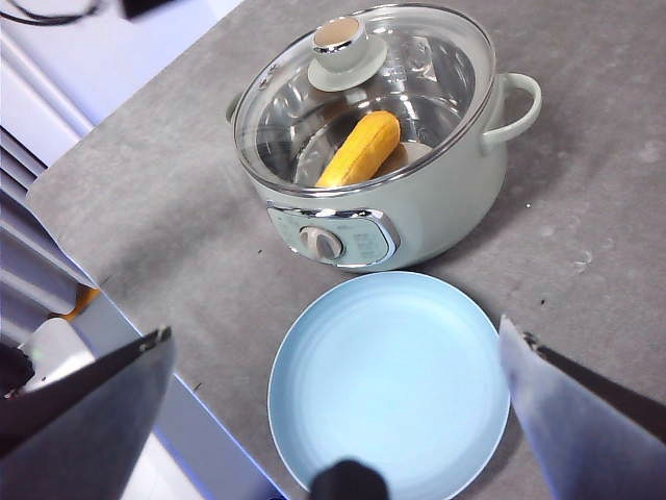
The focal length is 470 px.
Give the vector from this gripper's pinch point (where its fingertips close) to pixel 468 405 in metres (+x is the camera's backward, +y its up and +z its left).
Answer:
(-0.232, -0.096, -0.099)

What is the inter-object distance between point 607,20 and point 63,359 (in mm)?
747

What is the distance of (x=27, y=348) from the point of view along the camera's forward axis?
55.4cm

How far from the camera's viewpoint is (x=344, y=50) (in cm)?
37.0

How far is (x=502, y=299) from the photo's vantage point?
1.353 ft

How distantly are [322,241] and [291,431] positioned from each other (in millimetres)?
160

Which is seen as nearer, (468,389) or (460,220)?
(468,389)

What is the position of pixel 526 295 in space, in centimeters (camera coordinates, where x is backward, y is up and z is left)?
(-40.7, -4.1, -16.0)

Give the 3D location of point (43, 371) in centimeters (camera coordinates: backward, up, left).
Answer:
(-52.9, -13.8, 33.5)

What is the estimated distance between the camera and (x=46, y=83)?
4.150ft

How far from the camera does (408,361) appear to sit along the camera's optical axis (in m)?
0.401

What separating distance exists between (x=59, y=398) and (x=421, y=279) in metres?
0.355

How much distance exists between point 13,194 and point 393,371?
1.398m

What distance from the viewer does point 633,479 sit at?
0.275 ft

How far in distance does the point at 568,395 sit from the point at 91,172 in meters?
0.784

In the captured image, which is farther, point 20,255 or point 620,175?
point 20,255

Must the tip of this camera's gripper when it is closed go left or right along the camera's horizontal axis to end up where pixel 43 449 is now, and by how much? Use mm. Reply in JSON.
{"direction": "left", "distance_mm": 50}

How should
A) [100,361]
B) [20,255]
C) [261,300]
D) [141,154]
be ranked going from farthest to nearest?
1. [20,255]
2. [141,154]
3. [261,300]
4. [100,361]

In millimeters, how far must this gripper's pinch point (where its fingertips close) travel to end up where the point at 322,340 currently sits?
309

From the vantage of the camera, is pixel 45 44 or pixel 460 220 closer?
pixel 460 220

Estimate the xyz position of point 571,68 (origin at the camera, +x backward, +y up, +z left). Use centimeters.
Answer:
(-53.8, 20.6, -26.3)

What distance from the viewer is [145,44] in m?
1.372

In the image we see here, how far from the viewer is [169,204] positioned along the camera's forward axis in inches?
24.81

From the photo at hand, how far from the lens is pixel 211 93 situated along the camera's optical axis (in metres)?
0.757

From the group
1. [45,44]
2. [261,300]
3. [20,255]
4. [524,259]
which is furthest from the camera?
[20,255]

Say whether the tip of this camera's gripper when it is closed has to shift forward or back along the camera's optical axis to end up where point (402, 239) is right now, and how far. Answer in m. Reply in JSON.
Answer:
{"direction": "forward", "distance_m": 0.263}

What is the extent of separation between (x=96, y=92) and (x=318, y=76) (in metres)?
1.222
